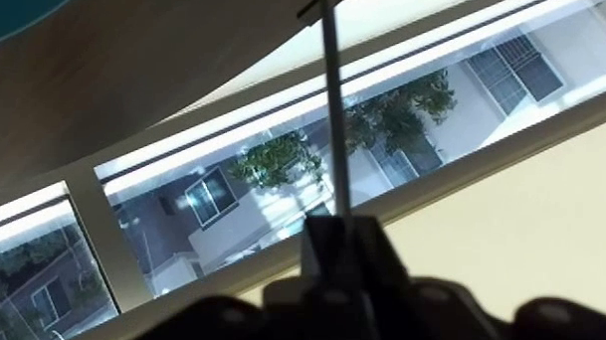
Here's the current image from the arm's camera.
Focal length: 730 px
Prompt: I'd like the distance from the camera to the surface at x=144, y=105. Give it in millimeters. Leave out the unit.
Response: 576

Prompt: Quick one: the surface at x=246, y=275 nearer the lens than the surface at x=224, y=104?
Response: Yes

Prompt: Please tell me the depth of the surface at x=592, y=9 as seen from the camera. Give it in millimeters. Leave out the unit.
Response: 1416

